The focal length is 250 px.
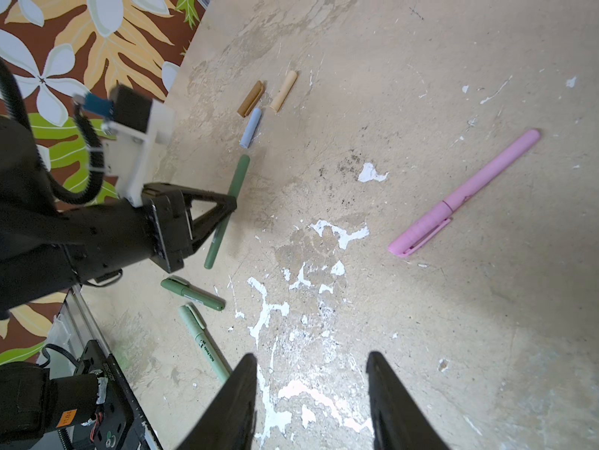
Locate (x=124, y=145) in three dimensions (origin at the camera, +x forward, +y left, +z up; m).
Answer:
(0.217, 0.146, 0.062)

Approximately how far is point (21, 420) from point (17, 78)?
0.512 metres

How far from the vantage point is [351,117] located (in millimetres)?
291

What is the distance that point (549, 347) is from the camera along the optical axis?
0.157 meters

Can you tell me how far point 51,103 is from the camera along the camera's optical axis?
505mm

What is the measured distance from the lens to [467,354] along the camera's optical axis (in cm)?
17.9

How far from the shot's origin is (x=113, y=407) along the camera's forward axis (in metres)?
0.388

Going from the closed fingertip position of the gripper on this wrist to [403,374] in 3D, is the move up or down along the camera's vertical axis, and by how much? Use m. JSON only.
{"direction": "down", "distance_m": 0.061}

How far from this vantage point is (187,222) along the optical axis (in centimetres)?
24.1

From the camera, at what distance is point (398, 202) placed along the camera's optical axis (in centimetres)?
23.5

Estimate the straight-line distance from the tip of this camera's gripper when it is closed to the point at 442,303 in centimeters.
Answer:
15.0

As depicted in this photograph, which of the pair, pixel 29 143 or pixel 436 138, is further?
pixel 436 138

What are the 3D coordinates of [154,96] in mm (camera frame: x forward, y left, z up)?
(628, 352, 293)

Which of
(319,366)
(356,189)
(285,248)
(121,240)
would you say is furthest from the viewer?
(285,248)

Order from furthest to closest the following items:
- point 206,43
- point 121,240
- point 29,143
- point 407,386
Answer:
point 206,43 → point 121,240 → point 407,386 → point 29,143

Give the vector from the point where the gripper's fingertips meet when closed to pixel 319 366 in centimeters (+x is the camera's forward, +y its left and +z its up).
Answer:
(14.3, -1.7, -7.4)

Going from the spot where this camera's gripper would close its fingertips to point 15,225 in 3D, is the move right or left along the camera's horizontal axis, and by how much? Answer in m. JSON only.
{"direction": "left", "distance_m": 0.167}

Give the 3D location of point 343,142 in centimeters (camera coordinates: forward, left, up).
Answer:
(28.8, -5.1, 8.9)

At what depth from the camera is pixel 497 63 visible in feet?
0.715

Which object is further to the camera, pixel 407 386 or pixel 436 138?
pixel 436 138

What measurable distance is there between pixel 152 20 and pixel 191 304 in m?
0.613

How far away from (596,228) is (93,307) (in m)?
0.726

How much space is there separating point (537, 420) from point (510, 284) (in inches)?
3.06

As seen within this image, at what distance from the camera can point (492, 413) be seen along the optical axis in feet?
0.539

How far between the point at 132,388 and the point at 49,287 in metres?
0.278

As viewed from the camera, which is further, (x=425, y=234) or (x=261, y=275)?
(x=261, y=275)

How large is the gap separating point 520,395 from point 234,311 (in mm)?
270
